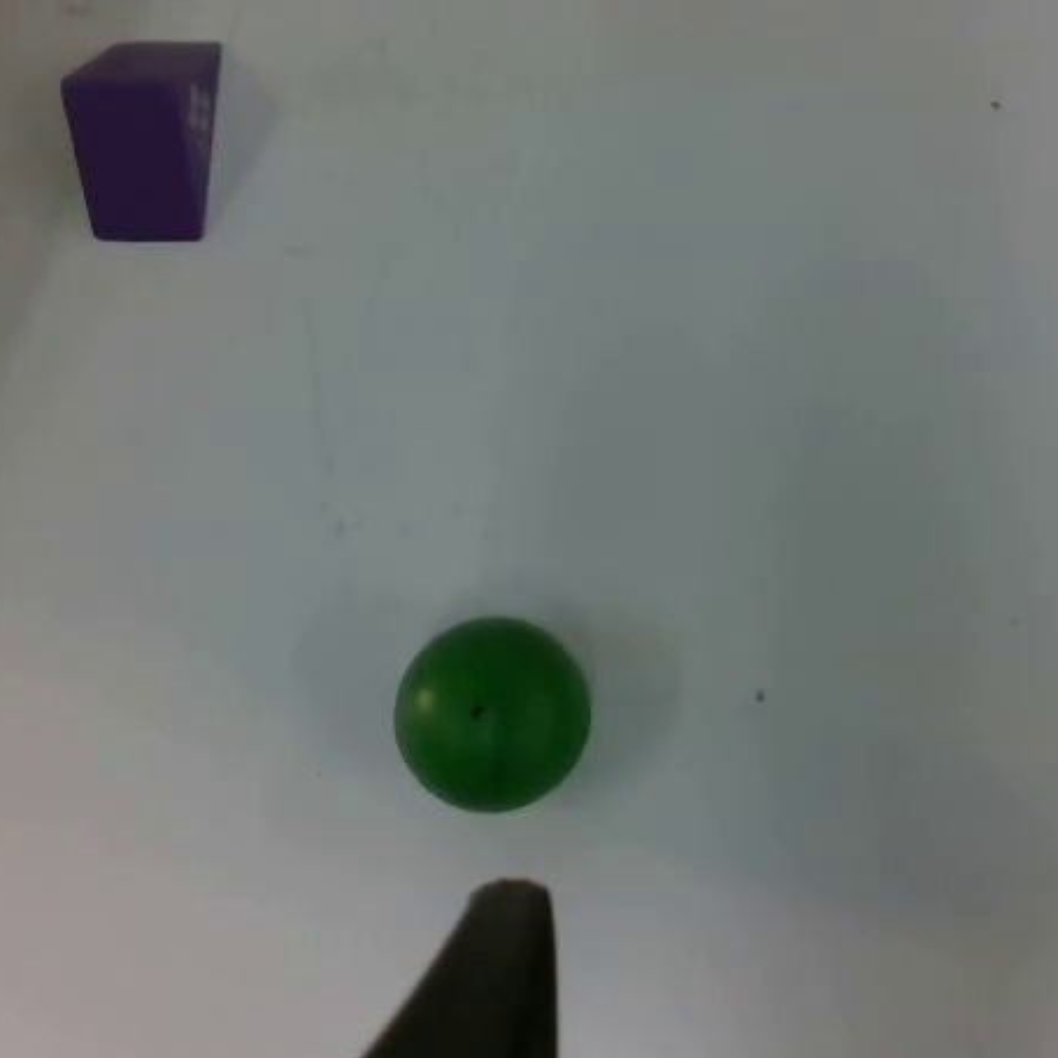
Which is the closer of the two, the block or the ball?
(A) the block (B) the ball
(B)
Does the ball surpass 0.021 meters in width?
(A) No (B) Yes
(B)
